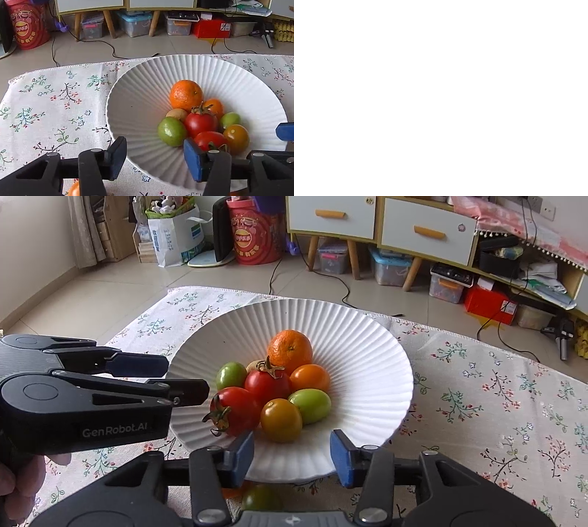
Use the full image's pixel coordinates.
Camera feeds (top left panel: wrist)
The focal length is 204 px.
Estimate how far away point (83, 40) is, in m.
1.115
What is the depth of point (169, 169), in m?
0.168
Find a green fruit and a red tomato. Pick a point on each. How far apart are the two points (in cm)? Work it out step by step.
Green fruit: pixel (171, 131), depth ≈ 19.6 cm
Red tomato: pixel (201, 123), depth ≈ 19.7 cm
Offset in the image plane ≈ 3.1 cm
Depth offset = 19.7 - 19.6 = 0.1 cm
Total distance = √(offset in the image plane² + depth offset²) = √(3.1² + 0.1²) = 3.1 cm
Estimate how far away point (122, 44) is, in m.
1.101
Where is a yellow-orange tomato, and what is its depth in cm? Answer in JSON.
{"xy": [236, 136], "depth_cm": 18.0}
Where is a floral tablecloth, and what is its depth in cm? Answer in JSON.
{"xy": [52, 99], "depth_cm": 27.8}
